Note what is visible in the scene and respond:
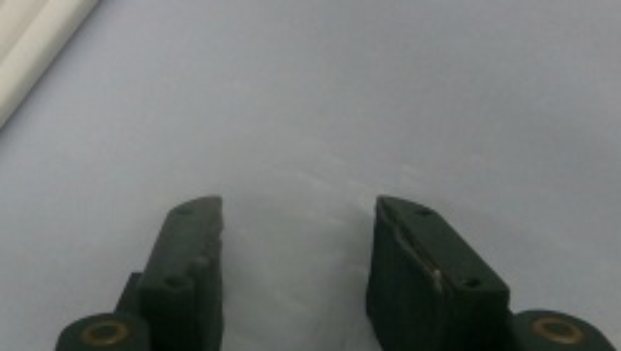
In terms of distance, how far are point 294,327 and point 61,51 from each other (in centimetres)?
7.4

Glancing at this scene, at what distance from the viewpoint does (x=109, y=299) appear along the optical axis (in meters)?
0.104

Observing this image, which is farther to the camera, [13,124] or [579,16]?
[579,16]

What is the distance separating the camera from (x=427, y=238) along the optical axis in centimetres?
8.1

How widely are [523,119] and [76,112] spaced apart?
9.3cm

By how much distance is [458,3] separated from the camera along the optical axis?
124mm

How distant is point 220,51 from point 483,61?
0.056 m

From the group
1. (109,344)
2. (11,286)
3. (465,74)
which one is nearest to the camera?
(109,344)

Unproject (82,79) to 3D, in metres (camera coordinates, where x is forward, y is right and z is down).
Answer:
(0.109, -0.047, -0.020)

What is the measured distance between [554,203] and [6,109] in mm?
114

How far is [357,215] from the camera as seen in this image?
0.373ft

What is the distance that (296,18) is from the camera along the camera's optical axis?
0.388ft

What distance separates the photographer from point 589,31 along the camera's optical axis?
0.128 metres

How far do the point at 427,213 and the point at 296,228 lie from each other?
3.1 cm

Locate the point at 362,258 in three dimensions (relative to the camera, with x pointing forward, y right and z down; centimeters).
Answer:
(11.3, 1.0, 1.7)

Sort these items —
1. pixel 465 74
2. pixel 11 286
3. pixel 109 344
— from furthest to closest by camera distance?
pixel 465 74 > pixel 11 286 > pixel 109 344

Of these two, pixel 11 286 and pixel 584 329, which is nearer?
pixel 584 329

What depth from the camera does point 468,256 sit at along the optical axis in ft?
0.252

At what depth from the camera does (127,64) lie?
111 millimetres

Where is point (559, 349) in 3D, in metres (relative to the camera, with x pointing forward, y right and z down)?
(0.066, 0.029, 0.020)

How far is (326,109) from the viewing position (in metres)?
0.116

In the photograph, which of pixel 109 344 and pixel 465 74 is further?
pixel 465 74

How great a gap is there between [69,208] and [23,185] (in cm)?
1.0
